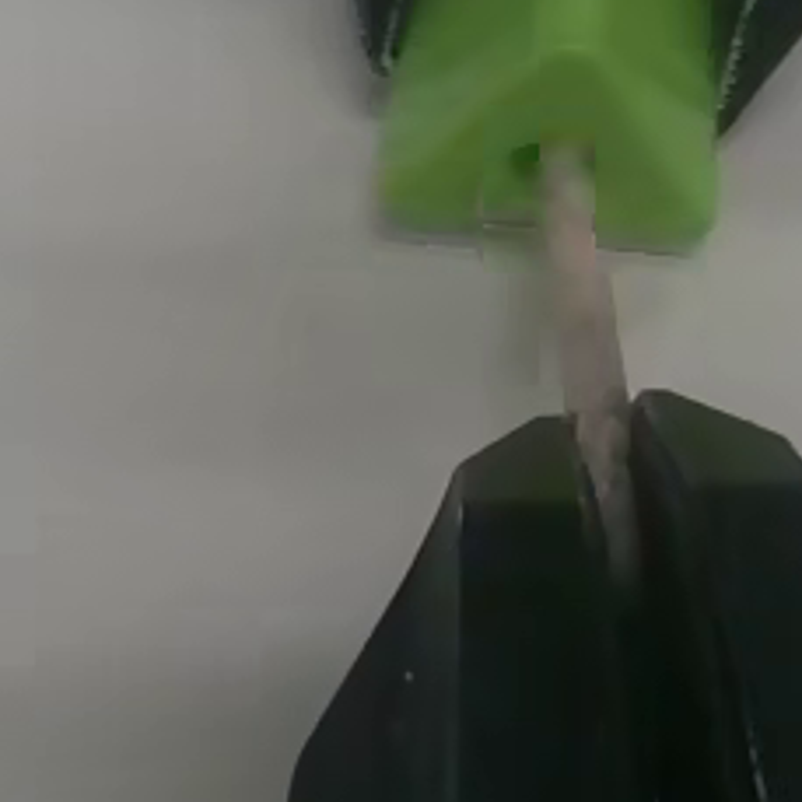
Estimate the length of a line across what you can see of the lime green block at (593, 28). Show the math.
Physical size ~ 2.9 cm
Endpoints: (404, 28), (709, 28)
Apparent size = 709 - 404 = 305 px
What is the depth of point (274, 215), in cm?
13.9
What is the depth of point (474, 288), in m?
0.134
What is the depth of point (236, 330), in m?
0.133
